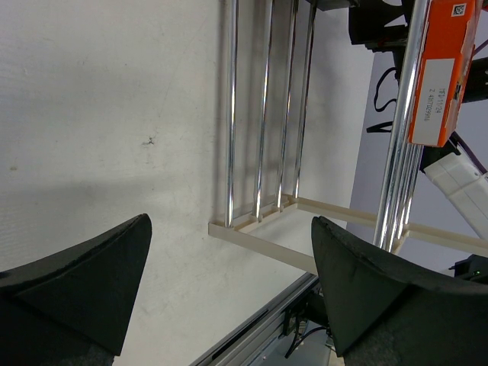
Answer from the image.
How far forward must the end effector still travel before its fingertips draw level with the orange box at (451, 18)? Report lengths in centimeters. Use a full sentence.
Measured along the approach axis, the fingertips are short of the orange box at (451, 18) by 13.8 centimeters.

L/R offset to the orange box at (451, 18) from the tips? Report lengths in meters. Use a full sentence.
In the left-right direction, the orange box at (451, 18) is displaced from the claw by 0.146 meters right.

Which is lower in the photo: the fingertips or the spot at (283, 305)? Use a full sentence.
The spot at (283, 305) is lower in the photo.

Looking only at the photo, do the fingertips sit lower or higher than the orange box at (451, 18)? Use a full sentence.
In the photo, the fingertips appear lower than the orange box at (451, 18).

